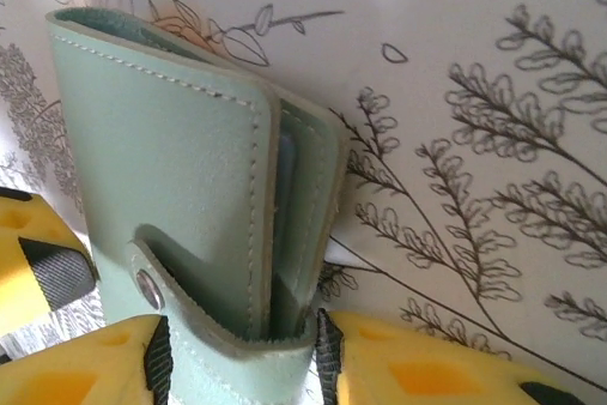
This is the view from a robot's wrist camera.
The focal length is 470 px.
1. how far left right up down to get on the muted-green stitched folding card holder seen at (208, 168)
Answer in mm. Don't use digits.
six millimetres left, thirty-seven millimetres up
